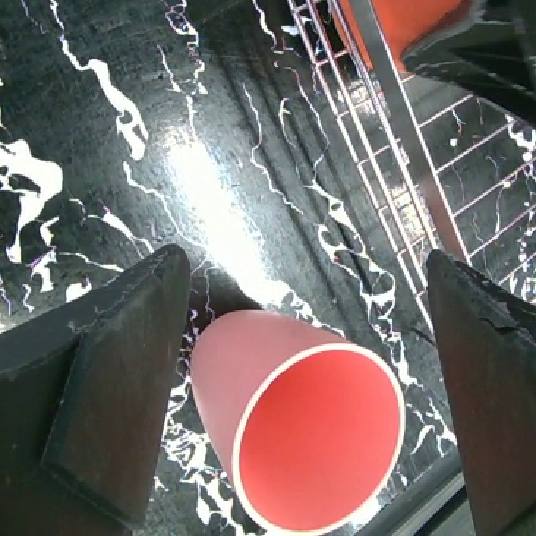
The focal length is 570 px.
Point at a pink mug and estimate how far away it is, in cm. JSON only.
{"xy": [302, 407], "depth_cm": 29.5}
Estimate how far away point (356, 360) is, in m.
0.248
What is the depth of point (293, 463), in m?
0.266
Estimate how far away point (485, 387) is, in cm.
10.4
